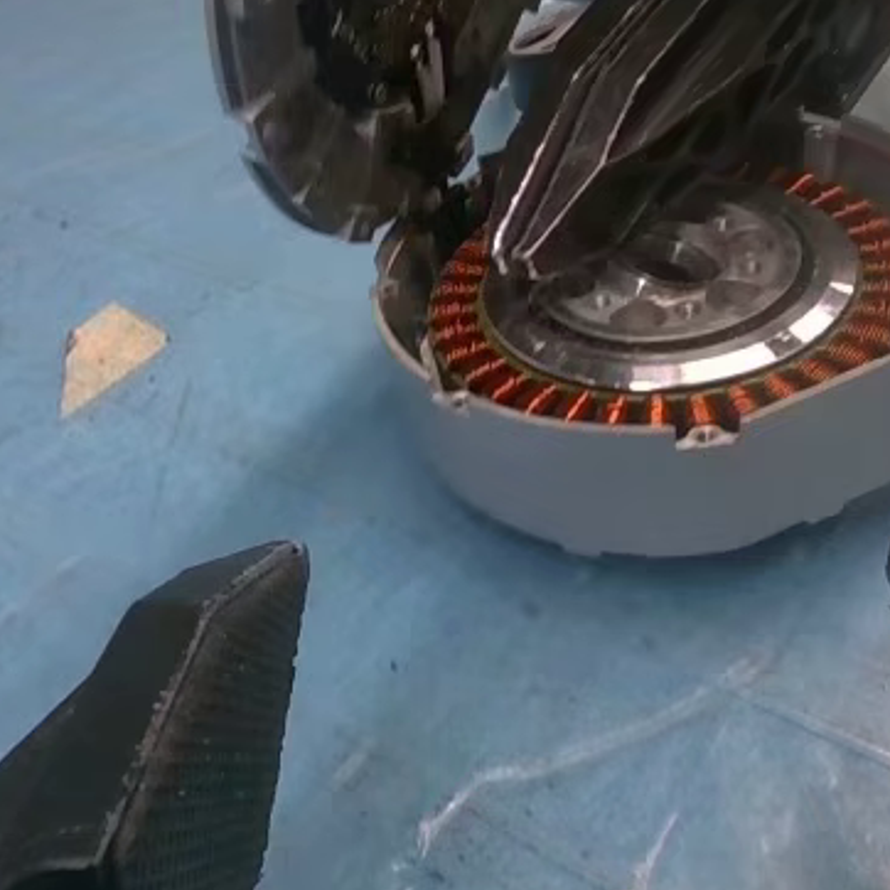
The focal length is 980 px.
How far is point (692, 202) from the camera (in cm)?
16.2
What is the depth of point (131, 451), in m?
0.181
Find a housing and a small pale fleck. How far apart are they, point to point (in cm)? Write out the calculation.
Housing: at (687, 414), depth ~ 13.4 cm
Small pale fleck: at (109, 355), depth ~ 20.5 cm
Gap in the image plane ~ 11.0 cm
Depth gap = 20.5 - 13.4 = 7.1 cm
Distance = sqrt(gap in the image plane**2 + depth gap**2) = sqrt(11.0**2 + 7.1**2) = 13.1 cm
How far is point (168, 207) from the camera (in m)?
0.253
